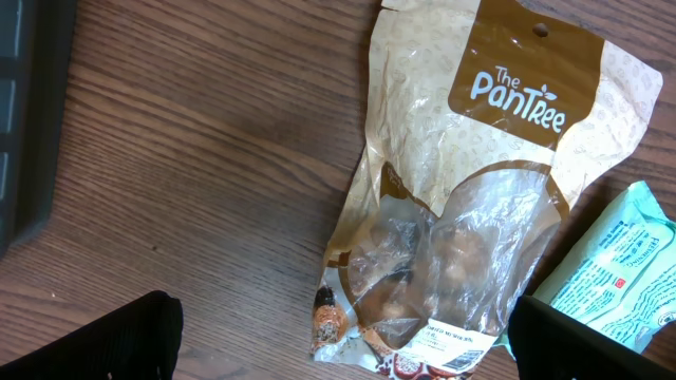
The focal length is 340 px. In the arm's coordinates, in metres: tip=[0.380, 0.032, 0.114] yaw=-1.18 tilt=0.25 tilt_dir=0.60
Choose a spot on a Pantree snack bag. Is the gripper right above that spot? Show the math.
Pantree snack bag: pixel (512, 100)
Going straight down, the gripper lands at: (347, 206)
Error right in the picture ≈ 0.076 m
Error up in the picture ≈ 0.062 m
Picture right, in the arm's axes = (cos(yaw), sin(yaw)) = (cos(-1.18), sin(-1.18)) = (0.381, -0.925)
Picture up, in the arm's axes = (-sin(yaw), cos(yaw)) = (0.925, 0.381)
Move = error right × picture right + error up × picture up = 0.076 × (0.381, -0.925) + 0.062 × (0.925, 0.381) = (0.086, -0.047) m
Target = tip + move = (0.380, 0.032) + (0.086, -0.047) = (0.466, -0.015) m
Distance to move = √(0.086² + (-0.047)²) = 0.098 m
Lined up (within 0.02 m)? 0.098 ≥ 0.02, so no
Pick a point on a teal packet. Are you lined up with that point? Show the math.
Teal packet: pixel (608, 286)
Going straight down, the gripper lands at: (347, 206)
Error right in the picture ≈ 0.145 m
Error up in the picture ≈ -0.036 m
Picture right, in the arm's axes = (cos(yaw), sin(yaw)) = (cos(-1.18), sin(-1.18)) = (0.381, -0.925)
Picture up, in the arm's axes = (-sin(yaw), cos(yaw)) = (0.925, 0.381)
Move = error right × picture right + error up × picture up = 0.145 × (0.381, -0.925) + (-0.036) × (0.925, 0.381) = (0.022, -0.148) m
Target = tip + move = (0.380, 0.032) + (0.022, -0.148) = (0.402, -0.116) m
Distance to move = √(0.022² + (-0.148)²) = 0.150 m
Lined up (within 0.02 m)? 0.150 ≥ 0.02, so no
